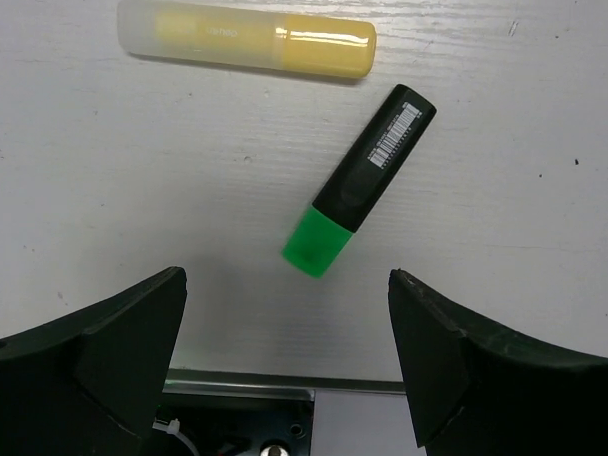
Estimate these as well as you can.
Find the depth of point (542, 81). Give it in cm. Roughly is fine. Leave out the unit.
19
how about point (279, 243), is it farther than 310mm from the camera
No
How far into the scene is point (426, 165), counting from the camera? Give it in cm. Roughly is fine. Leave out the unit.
21
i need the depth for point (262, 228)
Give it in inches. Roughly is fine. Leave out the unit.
9
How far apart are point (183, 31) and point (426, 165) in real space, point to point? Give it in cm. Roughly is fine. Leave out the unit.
13
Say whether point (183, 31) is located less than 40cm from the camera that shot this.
Yes
